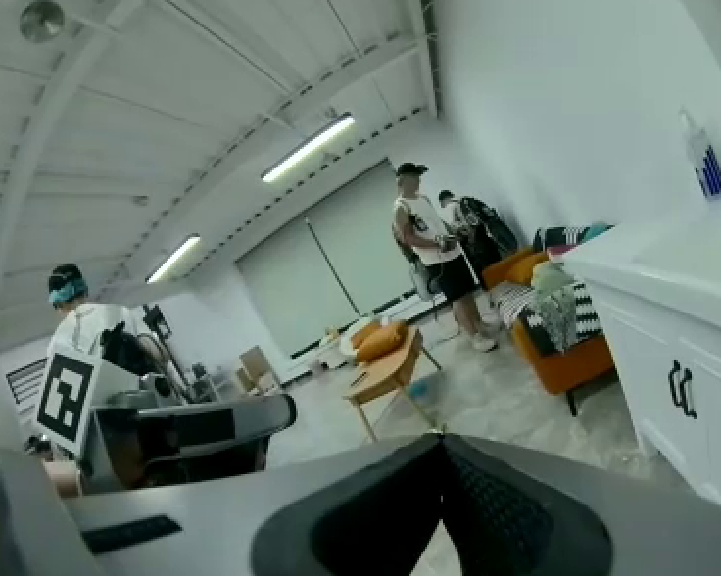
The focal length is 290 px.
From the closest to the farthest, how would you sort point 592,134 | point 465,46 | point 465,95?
point 592,134, point 465,46, point 465,95

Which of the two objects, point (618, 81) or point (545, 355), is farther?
point (545, 355)

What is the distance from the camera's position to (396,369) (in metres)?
1.771

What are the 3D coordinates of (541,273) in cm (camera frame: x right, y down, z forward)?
(85.0, -7.3, 122.8)

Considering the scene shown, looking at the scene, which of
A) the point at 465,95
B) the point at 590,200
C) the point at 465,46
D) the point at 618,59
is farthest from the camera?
the point at 465,95

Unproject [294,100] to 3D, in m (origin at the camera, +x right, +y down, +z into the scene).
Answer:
(-0.718, -1.804, 2.721)

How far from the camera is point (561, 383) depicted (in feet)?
3.372

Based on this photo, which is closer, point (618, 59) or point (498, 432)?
point (618, 59)

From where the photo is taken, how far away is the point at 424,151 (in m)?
4.240

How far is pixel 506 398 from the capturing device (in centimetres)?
151.5

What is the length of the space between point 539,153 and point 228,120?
2699mm

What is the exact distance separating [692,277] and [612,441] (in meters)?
0.986

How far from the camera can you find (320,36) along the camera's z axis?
206.6 centimetres

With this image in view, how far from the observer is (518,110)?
59.28 inches

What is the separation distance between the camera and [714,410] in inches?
9.57

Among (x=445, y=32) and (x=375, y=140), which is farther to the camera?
(x=375, y=140)

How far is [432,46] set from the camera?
2.450 m

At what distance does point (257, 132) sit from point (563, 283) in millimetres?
3143

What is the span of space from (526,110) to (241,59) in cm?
206.2

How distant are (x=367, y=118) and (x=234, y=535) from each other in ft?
14.450

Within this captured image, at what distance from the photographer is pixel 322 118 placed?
3.315 metres

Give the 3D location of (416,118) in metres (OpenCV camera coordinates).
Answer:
(0.750, -2.638, 4.205)

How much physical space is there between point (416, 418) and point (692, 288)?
1.931m
